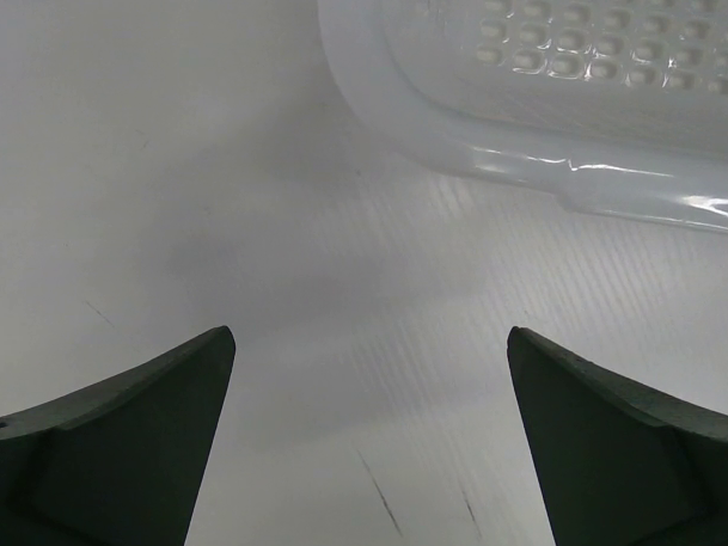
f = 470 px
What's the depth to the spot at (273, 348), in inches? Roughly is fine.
The depth is 9 inches.

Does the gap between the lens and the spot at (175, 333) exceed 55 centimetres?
No

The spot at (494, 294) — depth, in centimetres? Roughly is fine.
It's 21 centimetres away.

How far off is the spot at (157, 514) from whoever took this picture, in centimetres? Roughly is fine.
It's about 10 centimetres away.

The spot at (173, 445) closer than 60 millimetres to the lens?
No

